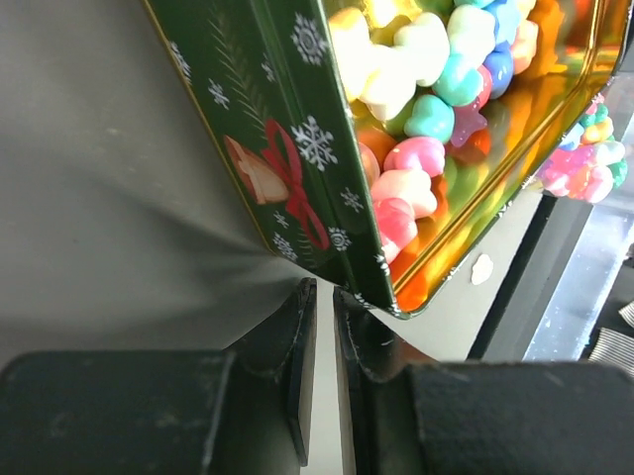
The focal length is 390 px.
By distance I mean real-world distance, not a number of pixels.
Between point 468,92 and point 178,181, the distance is 11.0 cm.
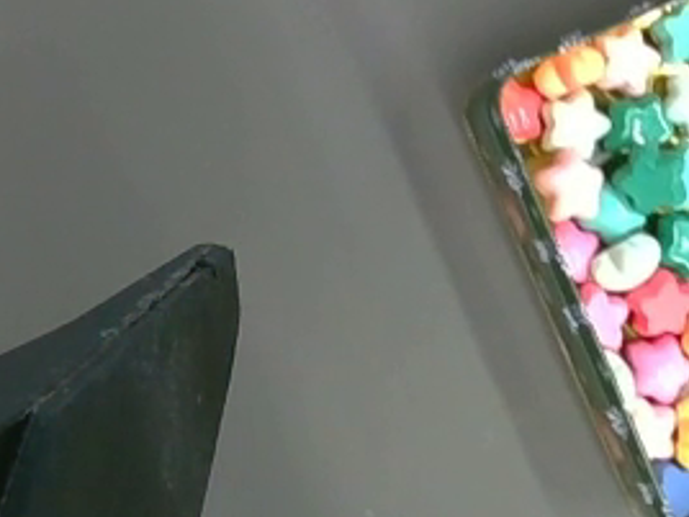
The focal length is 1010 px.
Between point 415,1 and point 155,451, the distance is 24.7 cm.
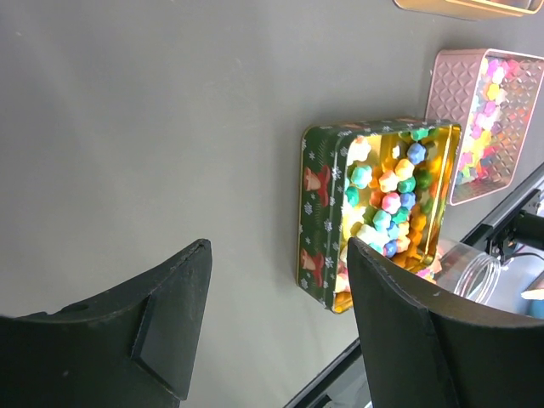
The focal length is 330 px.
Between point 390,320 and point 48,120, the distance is 19.7 cm.
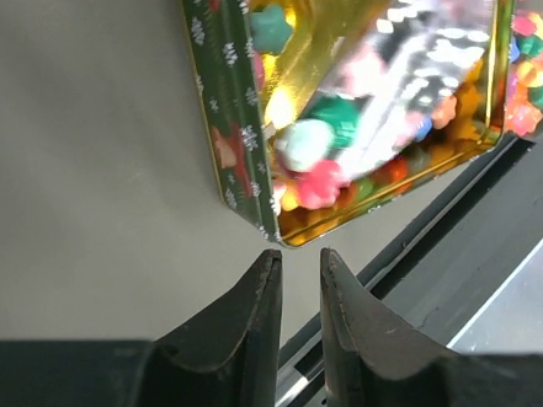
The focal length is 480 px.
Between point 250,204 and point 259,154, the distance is 3.4 cm.
